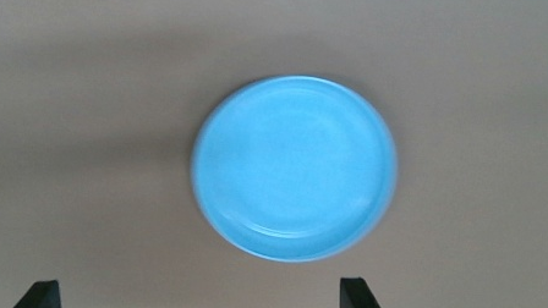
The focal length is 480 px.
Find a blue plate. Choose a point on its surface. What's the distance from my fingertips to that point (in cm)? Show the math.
Where the fingertips would meet: pixel (200, 287), depth ≈ 16.4 cm
Blue plate: pixel (295, 161), depth ≈ 48.7 cm
Forward = object depth - fingertip depth = 48.7 - 16.4 = 32.3 cm
Right of the fingertips ≈ 7.6 cm
Down from the fingertips ≈ -1.2 cm
Straight-line distance = sqrt(forward^2 + right^2 + down^2) = sqrt(32.3^2 + 7.6^2 + (-1.2)^2) = 33.2 cm
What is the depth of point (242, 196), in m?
0.496
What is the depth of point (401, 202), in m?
0.502
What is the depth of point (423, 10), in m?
0.450
